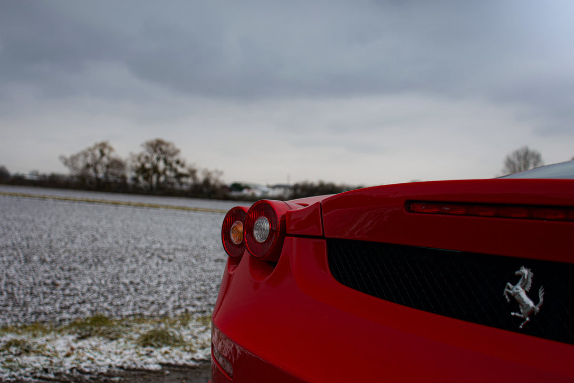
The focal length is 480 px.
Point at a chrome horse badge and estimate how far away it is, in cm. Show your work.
Pixel: (522, 296)
Edges: (520, 267), (526, 322)
Size in pixels = sqrt((526 - 520)^2 + (322 - 267)^2) = 55 px
Actual size: about 9.0 cm
Depth = focal length * actual size / size in pixels = 480 * 9.0 / 55 = 78.5 cm
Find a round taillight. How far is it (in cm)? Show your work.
Pixel: (265, 229)
Edges: (261, 258), (269, 201)
Size in pixels = sqrt((269 - 261)^2 + (258 - 201)^2) = 58 px
Actual size: about 14.5 cm
Depth = focal length * actual size / size in pixels = 480 * 14.5 / 58 = 120.0 cm
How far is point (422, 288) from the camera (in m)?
0.882
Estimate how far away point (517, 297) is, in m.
0.771
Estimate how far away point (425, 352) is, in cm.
80.3
